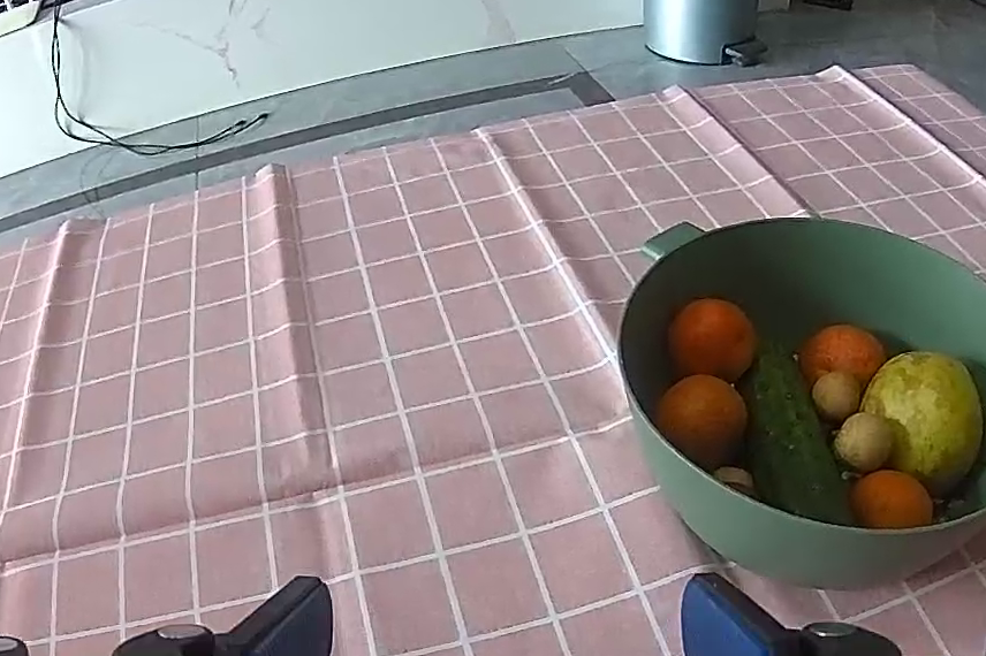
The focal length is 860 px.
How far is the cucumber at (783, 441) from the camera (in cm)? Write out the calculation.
Real size ≈ 3.7 cm
Edge pixels: (745, 456), (823, 427)
Size in pixels = √((823 - 745)² + (456 - 427)²) = 83 px
Distance from the camera = focal length · real size / size in pixels = 860 · 3.7 / 83 = 38.3 cm
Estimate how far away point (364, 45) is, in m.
1.69
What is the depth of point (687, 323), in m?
0.40
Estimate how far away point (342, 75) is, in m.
1.72
